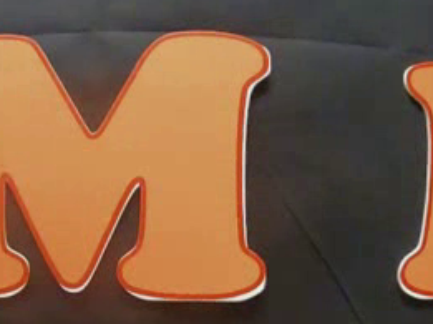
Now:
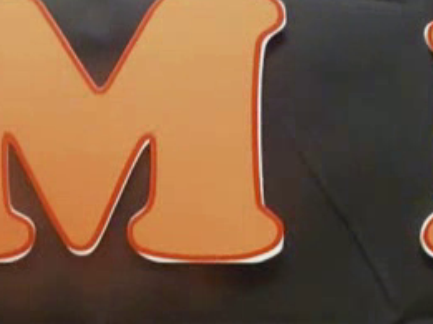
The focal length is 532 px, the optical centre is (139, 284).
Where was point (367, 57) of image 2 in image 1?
[348, 101]
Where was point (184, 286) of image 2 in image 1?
[171, 322]
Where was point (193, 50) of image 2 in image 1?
[182, 97]
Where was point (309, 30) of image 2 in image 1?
[293, 76]
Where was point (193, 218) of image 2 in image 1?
[179, 258]
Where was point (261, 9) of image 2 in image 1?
[247, 56]
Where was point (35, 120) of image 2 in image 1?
[31, 162]
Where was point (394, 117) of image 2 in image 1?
[373, 159]
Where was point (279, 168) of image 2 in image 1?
[262, 211]
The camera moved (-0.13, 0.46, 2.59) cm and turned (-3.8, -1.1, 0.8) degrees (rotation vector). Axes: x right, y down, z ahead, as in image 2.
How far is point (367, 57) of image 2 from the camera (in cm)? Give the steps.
Match in image 1: (348, 101)
Lens distortion: too large to triangulate
Estimated depth ≈ 45.1 cm
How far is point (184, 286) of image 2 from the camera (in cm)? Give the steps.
Match in image 1: (171, 322)
Lens distortion: too large to triangulate
Estimated depth ≈ 52.0 cm
